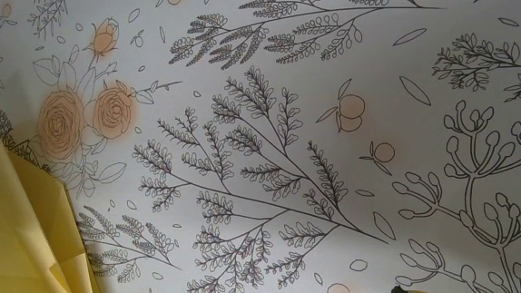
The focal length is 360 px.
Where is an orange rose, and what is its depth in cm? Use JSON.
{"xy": [60, 123], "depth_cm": 19.7}
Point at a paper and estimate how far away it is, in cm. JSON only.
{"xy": [347, 146], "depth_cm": 13.0}
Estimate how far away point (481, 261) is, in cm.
11.2
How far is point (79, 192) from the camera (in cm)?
19.1
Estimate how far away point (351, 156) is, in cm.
12.9
